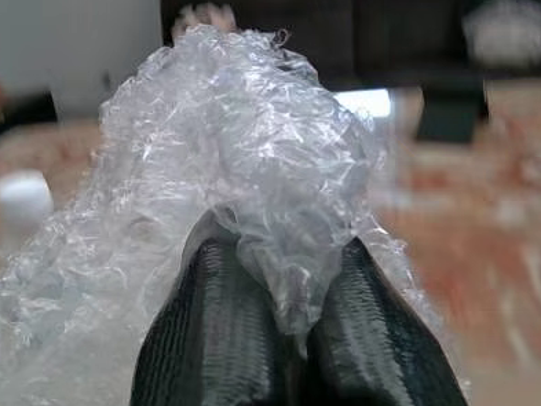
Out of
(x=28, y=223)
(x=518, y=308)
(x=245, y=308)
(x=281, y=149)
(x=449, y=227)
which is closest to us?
(x=245, y=308)

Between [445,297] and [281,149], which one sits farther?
[445,297]

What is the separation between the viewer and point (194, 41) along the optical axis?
0.137m

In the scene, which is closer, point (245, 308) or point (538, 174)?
point (245, 308)

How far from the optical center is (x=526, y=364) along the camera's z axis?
33.7cm

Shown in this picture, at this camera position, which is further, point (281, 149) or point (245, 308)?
point (281, 149)

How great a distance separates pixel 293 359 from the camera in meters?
0.065

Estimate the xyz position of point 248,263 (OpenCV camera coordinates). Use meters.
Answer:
(-0.003, 0.007, 0.069)

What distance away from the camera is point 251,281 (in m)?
0.067

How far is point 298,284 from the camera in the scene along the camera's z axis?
0.067 meters

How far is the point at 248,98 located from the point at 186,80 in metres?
0.028

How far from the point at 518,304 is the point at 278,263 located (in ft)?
1.199

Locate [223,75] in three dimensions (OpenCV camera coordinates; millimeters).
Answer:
(-10, -28, 119)

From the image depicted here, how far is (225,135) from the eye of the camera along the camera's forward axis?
95 mm

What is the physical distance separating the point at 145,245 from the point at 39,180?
0.223m

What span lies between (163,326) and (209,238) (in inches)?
0.56

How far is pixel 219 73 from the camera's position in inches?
4.73

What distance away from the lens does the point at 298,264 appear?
0.069m

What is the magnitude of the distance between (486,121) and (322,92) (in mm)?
678

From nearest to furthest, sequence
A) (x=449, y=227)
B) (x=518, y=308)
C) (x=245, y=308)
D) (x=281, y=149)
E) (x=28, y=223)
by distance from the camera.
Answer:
(x=245, y=308) → (x=281, y=149) → (x=28, y=223) → (x=518, y=308) → (x=449, y=227)

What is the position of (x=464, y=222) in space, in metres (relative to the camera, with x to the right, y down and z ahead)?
(0.166, 0.016, 0.498)

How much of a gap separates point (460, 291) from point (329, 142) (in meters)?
0.348

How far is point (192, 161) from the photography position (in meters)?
0.107
